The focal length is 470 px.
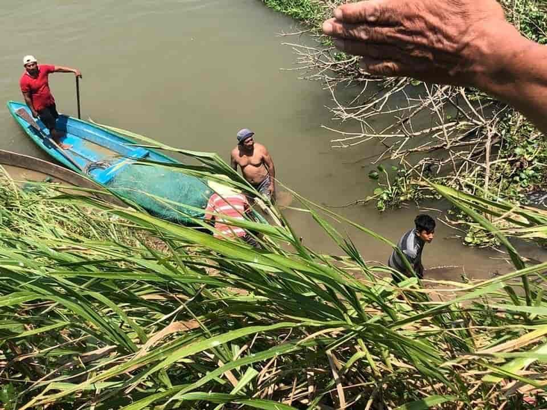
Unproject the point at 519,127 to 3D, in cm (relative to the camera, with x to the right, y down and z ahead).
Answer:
(335, -105, 641)

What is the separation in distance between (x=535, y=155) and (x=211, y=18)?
998 cm

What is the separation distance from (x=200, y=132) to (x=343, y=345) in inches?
332

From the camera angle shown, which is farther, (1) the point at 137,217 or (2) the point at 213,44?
(2) the point at 213,44

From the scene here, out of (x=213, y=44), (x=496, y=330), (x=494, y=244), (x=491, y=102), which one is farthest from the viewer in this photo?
(x=213, y=44)

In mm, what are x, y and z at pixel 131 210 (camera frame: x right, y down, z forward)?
(-470, 20, 1560)

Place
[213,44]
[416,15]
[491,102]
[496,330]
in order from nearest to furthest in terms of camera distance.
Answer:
[416,15] < [496,330] < [491,102] < [213,44]

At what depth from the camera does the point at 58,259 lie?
174 centimetres

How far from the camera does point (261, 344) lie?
166 cm

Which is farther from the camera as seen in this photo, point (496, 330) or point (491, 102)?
point (491, 102)

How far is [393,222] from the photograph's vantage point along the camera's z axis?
7.08m

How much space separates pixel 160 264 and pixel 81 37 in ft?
44.0

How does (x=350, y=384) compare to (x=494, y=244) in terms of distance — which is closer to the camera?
(x=350, y=384)

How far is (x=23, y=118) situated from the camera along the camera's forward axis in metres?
9.15

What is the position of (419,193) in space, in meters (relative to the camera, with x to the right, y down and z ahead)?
(2.23, -0.17, 7.16)

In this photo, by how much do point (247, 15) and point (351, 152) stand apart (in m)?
6.74

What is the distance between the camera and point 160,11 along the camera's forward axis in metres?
14.0

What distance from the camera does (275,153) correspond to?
883 cm

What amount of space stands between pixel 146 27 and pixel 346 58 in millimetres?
7158

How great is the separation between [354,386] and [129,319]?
74 cm

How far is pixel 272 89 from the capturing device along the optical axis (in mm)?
10383

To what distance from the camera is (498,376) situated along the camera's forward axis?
4.15 feet

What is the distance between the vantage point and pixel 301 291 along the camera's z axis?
150 centimetres
